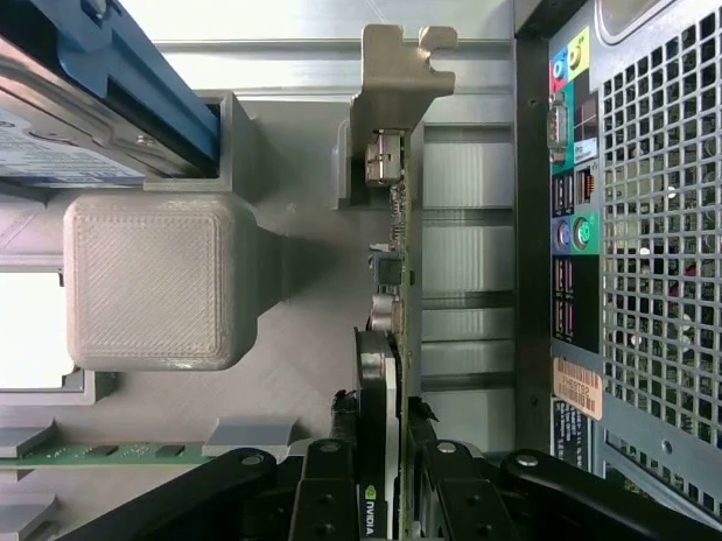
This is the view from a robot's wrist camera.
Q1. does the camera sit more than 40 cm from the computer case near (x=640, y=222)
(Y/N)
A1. N

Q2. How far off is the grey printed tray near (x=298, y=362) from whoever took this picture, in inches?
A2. Roughly 8.5 in from the viewpoint.

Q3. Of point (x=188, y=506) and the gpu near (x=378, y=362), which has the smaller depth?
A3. It's point (x=188, y=506).

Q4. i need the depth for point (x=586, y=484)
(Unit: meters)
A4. That's 0.092 m.

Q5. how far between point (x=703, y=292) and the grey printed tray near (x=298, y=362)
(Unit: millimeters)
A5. Just about 158 mm.

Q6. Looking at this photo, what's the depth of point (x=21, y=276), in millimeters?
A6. 193 mm, roughly.

